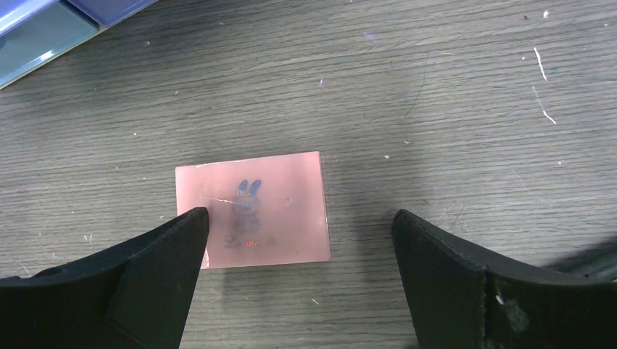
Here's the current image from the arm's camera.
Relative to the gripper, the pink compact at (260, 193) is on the left.
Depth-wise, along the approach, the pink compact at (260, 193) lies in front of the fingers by 1.2 cm.
